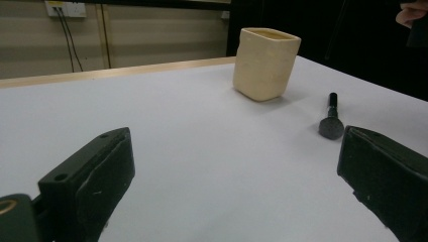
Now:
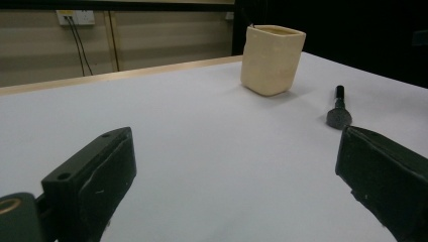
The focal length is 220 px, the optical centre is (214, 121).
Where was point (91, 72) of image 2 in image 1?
[81, 67]
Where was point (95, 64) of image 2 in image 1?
[85, 58]
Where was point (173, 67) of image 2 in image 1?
[163, 66]
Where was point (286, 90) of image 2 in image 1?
[278, 95]
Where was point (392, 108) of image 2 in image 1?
[384, 118]
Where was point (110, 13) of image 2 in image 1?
[102, 6]
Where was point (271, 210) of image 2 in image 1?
[257, 228]
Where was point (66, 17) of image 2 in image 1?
[55, 8]
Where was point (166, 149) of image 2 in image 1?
[149, 157]
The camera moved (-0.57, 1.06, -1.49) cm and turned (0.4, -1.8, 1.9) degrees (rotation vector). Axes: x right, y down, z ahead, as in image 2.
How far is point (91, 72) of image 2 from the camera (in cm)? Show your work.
Match in image 1: (81, 67)
Lens distortion: small
Without the rotation = (81, 67) rotated by (-0.4, 1.8, -1.9) degrees = (89, 74)
Parallax in x = 89 − 91 = -2 px, too small to triangulate
Estimated depth ≈ 136.3 cm
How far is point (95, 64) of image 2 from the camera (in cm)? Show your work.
Match in image 1: (85, 58)
Lens distortion: small
Without the rotation = (85, 58) rotated by (-0.4, 1.8, -1.9) degrees = (92, 65)
Parallax in x = 92 − 95 = -3 px, too small to triangulate
Estimated depth ≈ 136.0 cm
